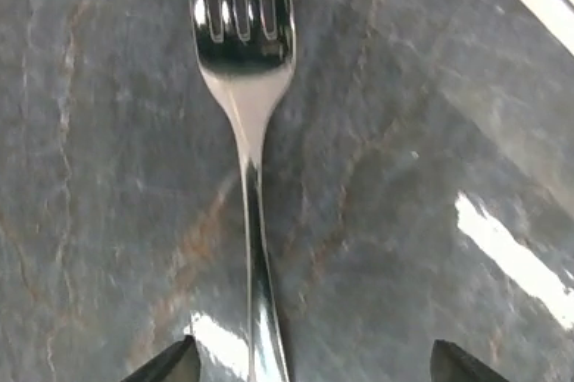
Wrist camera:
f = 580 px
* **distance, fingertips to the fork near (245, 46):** 3.2 inches
